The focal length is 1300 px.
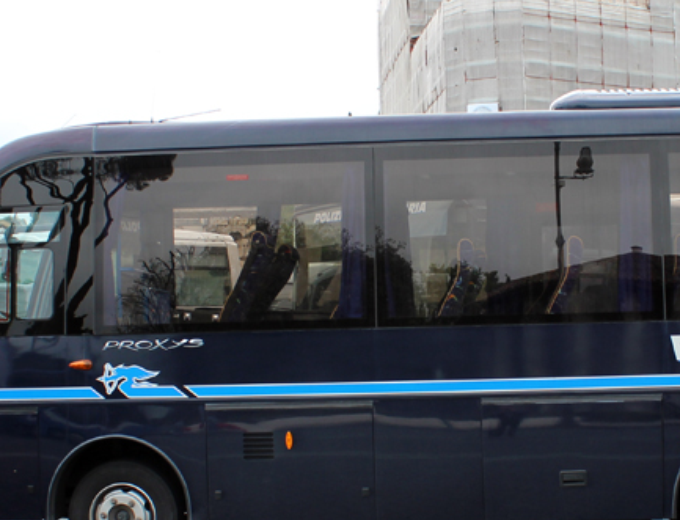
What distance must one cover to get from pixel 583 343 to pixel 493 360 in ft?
2.21

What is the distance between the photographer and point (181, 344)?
9.81 m

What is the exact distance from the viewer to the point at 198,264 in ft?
32.2

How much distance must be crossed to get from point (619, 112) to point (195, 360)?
3.67m

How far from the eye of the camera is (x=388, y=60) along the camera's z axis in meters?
63.8

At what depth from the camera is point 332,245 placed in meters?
9.70

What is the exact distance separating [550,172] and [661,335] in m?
1.46

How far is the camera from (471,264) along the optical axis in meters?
9.57

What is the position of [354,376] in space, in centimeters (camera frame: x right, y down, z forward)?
(11, 86, 961)

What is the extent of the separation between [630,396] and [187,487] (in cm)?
335

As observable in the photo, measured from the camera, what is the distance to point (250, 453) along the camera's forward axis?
31.8 feet

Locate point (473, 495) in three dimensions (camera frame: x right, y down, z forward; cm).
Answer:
(98, 173, 945)

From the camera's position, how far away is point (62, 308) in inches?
394

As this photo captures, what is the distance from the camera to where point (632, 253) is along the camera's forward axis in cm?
941

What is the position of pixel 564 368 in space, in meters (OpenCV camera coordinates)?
(1.65, 0.79, 9.42)

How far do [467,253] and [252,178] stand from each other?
66.5 inches

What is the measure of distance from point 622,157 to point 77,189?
4088 mm

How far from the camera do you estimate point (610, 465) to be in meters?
9.35
